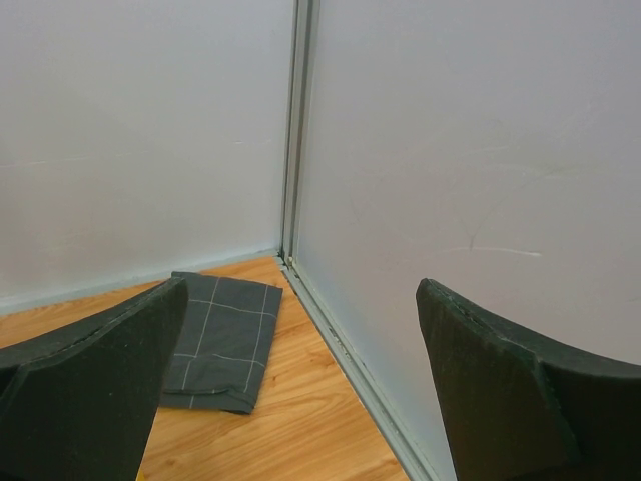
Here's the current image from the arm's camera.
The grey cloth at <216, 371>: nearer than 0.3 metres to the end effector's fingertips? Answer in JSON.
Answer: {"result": false}
